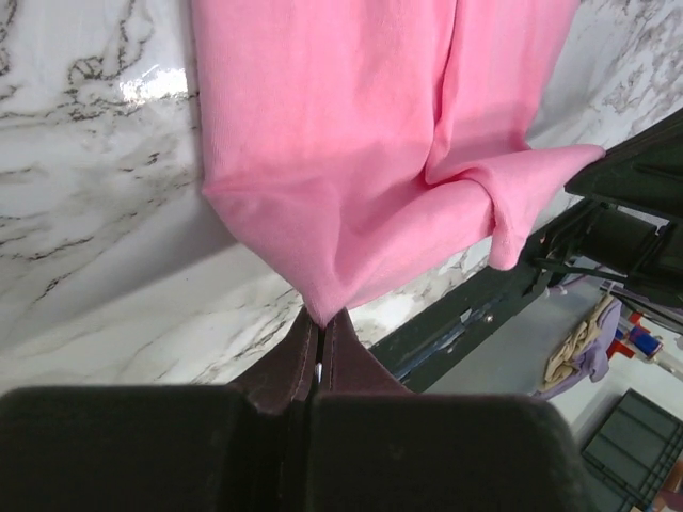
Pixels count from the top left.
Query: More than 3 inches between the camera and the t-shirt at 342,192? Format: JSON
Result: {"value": true}
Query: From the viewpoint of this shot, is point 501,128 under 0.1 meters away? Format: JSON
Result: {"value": false}
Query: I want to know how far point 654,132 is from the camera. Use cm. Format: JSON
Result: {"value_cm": 24.0}
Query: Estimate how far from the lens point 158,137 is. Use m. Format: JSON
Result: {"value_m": 0.128}
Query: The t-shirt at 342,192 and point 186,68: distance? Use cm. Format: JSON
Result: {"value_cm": 7.8}
